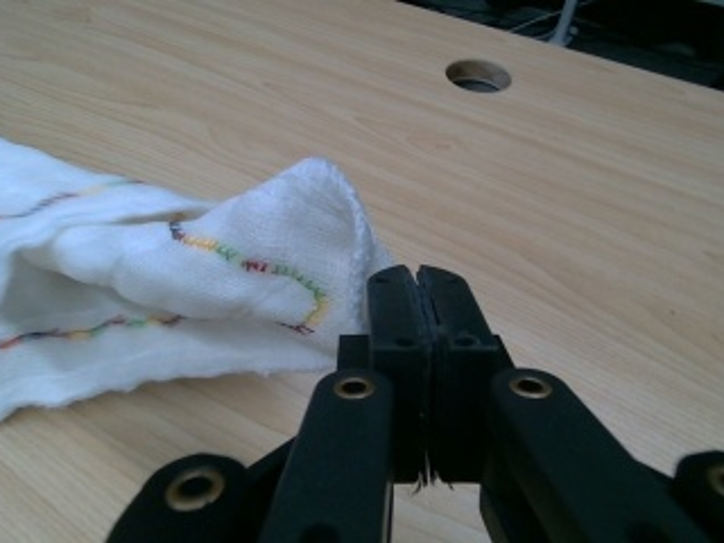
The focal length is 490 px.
Q1. Compare the point at <80, 105> with the point at <679, 218>: which one is closer to the camera?
A1. point at <679, 218>

Q2. Compare the point at <50, 464> with the point at <487, 410>: which one is closer to the camera?
A2. point at <487, 410>

Q3. Compare the point at <684, 358> with the point at <455, 302>: which one is closer to the camera?
A3. point at <455, 302>

Q4. Range to the point at <460, 118>, in centimetres?
A4. 32.9

Q5. In three-dimensional space, how far apart are the point at <455, 302> and the point at <50, 464>, in centimetres?
A5. 16.7

Q6. How far is it from the point at <684, 358> over to the point at <80, 105>, in centimetres?
A6. 37.5

Q7. In the actual world, the point at <679, 218> is how far from the point at <487, 410>, in centimetres?
A7. 26.3

